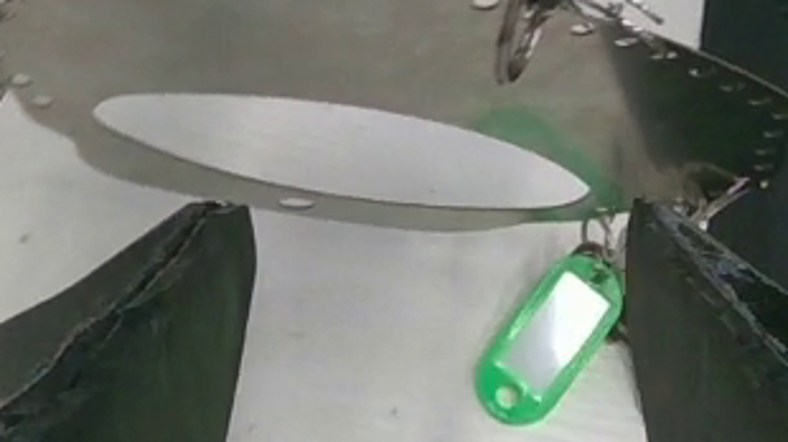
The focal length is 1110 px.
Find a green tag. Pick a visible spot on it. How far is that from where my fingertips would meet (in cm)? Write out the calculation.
Where the fingertips would meet: at (435, 223), depth ≈ 14.9 cm
Green tag: at (552, 336), depth ≈ 30.4 cm
Ahead = object depth − fingertip depth = 30.4 − 14.9 = 15.5 cm
Right of the fingertips ≈ 3.1 cm
Down from the fingertips ≈ 5.0 cm
Distance = √(ahead² + right² + down²) = √(15.5² + 3.1² + 5.0²) = 16.6 cm
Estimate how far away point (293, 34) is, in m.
0.181
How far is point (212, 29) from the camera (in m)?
0.181
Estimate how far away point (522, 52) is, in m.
0.183
